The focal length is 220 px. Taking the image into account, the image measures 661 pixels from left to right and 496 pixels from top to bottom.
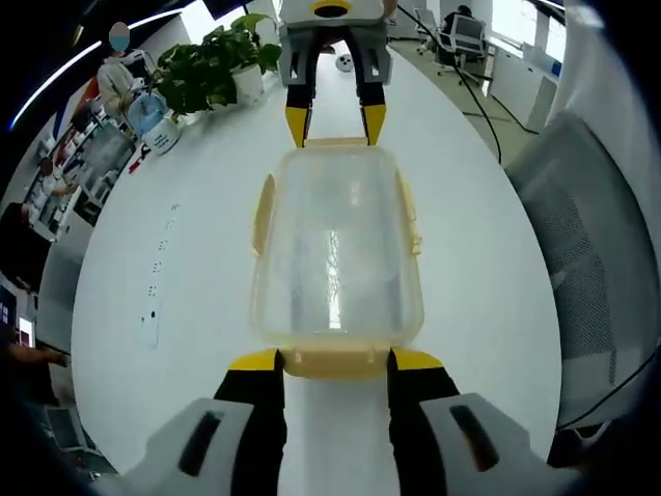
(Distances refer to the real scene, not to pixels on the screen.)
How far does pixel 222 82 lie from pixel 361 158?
468mm

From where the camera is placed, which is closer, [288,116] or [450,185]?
[288,116]

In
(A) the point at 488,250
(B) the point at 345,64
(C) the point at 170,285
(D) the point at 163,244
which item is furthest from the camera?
(B) the point at 345,64

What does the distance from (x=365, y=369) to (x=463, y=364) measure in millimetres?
149

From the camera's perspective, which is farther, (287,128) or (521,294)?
(287,128)

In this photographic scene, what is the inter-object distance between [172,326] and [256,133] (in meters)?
0.392

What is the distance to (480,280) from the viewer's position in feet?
0.681

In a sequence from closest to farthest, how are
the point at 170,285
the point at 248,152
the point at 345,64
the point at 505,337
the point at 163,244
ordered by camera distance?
the point at 505,337, the point at 170,285, the point at 163,244, the point at 248,152, the point at 345,64

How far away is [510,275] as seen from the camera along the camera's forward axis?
0.201 m

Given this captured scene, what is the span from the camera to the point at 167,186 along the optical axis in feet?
1.269

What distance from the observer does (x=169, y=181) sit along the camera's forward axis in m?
0.395

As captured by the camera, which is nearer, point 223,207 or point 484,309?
point 484,309

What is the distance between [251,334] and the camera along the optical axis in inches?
8.78

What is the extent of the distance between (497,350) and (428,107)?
1.505 ft

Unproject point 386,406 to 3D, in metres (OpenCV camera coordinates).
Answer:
(0.054, 0.156, 0.170)

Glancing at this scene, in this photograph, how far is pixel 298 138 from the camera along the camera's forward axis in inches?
7.15

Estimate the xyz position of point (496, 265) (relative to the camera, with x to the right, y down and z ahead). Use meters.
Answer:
(0.201, 0.021, 0.211)

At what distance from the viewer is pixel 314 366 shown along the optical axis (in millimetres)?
105

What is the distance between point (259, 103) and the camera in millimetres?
464

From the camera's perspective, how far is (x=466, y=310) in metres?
0.197

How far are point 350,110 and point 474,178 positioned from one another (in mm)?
276

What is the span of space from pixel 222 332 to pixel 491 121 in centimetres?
250.2

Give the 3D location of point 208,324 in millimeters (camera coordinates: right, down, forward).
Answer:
(-155, 96, 235)
